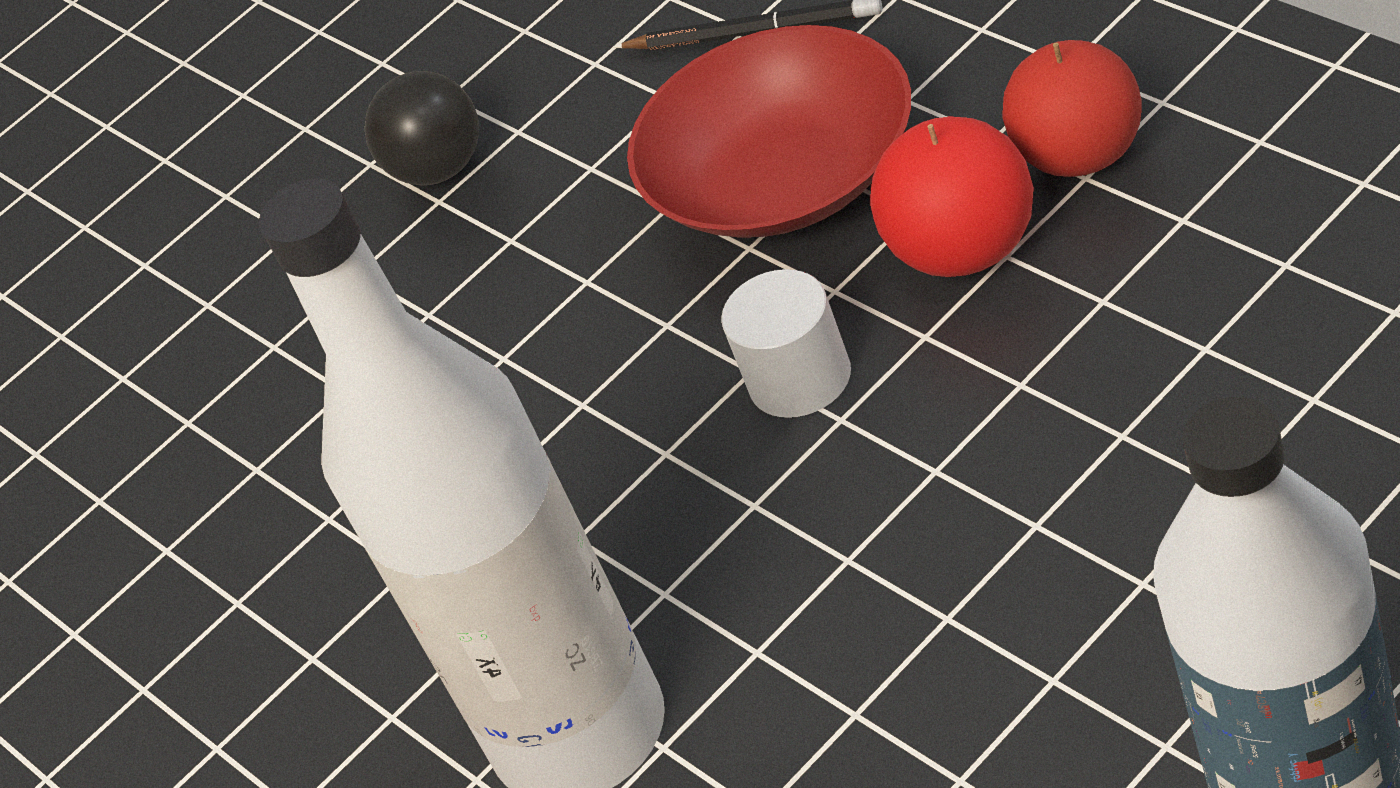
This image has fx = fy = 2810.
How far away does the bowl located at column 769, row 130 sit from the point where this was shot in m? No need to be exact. 1.4 metres
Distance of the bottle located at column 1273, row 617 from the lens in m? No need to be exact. 0.9 metres
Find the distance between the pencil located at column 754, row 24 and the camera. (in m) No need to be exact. 1.4 metres
